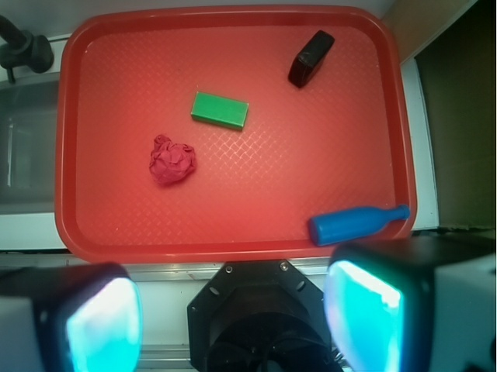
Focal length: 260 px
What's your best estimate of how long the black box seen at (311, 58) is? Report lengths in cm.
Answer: about 6.3 centimeters
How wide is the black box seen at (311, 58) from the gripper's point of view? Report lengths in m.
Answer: about 0.025 meters
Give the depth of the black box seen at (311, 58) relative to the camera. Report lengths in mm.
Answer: about 271 millimeters
